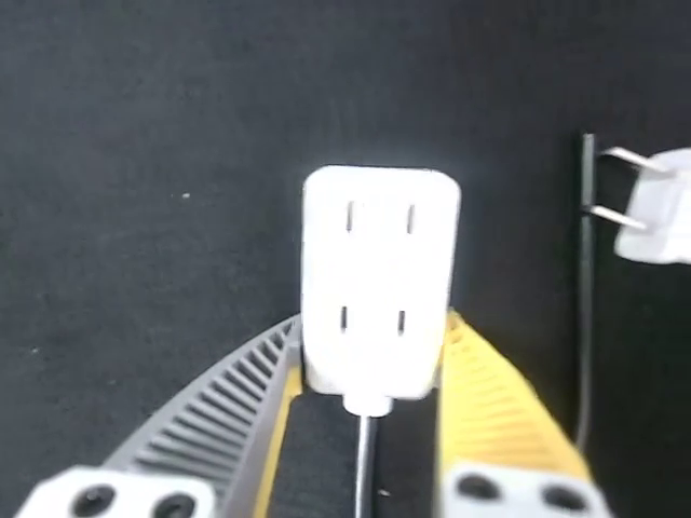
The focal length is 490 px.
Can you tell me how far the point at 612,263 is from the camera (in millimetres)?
104

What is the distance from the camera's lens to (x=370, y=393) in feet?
0.350

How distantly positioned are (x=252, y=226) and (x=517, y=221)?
0.057 m

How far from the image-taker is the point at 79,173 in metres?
0.107

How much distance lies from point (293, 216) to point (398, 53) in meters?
0.039

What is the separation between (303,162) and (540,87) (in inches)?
1.95

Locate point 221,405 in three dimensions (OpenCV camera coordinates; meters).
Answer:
(-0.021, 0.028, 0.092)

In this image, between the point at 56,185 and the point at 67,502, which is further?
the point at 56,185

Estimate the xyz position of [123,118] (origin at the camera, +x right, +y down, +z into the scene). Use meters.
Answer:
(-0.044, -0.028, 0.104)

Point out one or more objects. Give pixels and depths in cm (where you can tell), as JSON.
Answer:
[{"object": "outlet socket", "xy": [379, 269]}, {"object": "loose plug", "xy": [658, 207], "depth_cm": 9.6}]

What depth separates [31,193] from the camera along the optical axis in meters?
0.109

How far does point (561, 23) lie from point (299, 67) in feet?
0.169

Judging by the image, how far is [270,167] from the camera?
0.342 ft

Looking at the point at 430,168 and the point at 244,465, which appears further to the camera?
the point at 430,168

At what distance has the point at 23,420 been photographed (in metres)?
0.121

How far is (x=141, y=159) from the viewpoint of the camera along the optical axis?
0.106 meters

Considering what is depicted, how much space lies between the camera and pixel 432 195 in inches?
3.77
